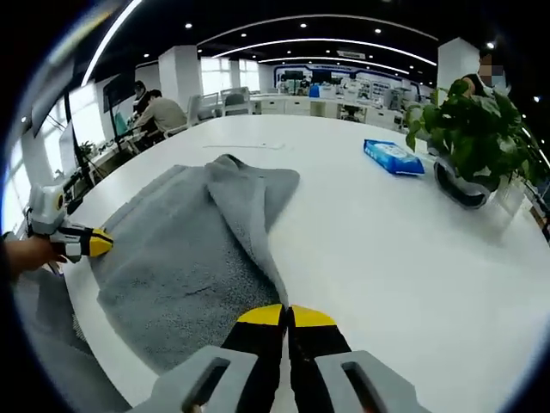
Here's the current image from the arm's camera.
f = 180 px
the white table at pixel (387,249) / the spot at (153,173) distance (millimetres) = 574
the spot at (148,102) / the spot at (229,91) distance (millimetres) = 1216
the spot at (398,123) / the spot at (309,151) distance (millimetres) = 2375
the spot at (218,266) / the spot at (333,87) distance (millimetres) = 3225
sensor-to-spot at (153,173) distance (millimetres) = 415
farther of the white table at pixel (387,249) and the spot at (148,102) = spot at (148,102)
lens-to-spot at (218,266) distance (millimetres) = 178
